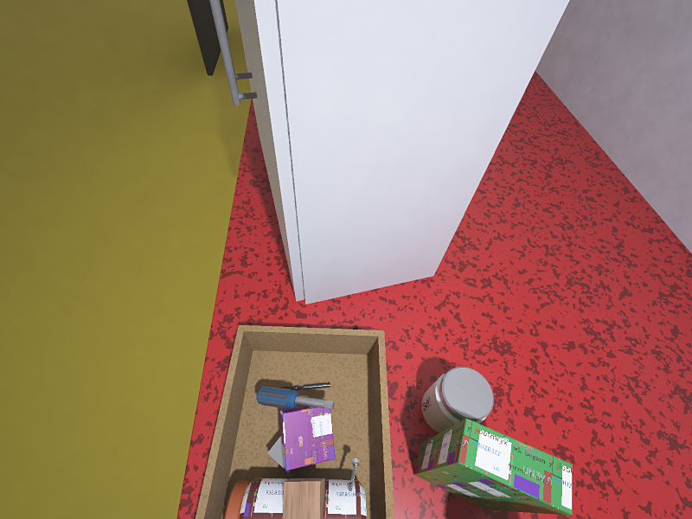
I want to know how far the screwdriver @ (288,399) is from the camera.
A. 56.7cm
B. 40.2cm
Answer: B
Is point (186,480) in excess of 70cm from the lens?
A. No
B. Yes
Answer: A
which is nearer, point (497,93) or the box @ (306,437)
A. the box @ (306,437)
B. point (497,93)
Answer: B
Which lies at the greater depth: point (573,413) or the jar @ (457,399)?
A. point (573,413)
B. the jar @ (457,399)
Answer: A
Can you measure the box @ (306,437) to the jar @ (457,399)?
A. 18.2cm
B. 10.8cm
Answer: A
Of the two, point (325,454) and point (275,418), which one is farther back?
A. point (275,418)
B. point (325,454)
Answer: A
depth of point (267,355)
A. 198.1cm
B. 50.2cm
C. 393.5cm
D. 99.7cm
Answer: B
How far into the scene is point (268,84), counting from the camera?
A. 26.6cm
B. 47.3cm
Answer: A
